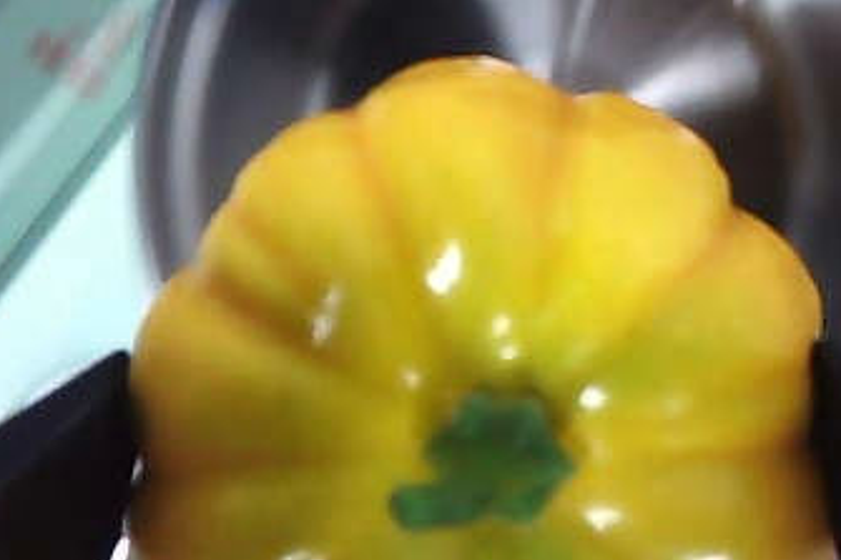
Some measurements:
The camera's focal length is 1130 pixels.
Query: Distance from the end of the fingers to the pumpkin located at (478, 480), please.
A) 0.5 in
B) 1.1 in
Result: B
